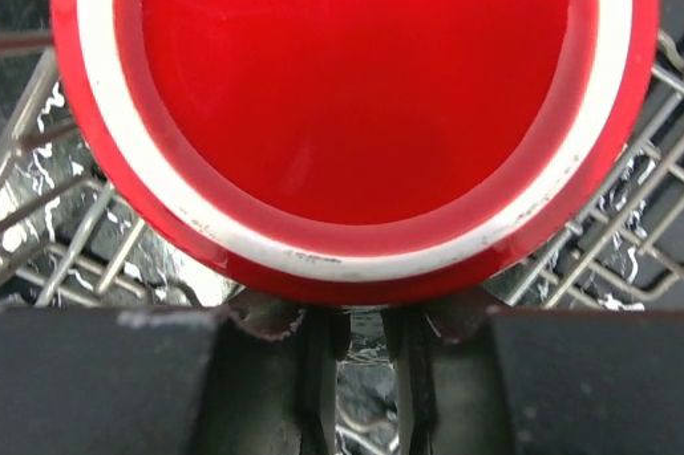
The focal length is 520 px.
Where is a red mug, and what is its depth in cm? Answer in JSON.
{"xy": [356, 49], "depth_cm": 7.4}
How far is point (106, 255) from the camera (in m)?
0.184
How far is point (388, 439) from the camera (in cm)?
21.2
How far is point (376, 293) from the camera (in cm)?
7.4
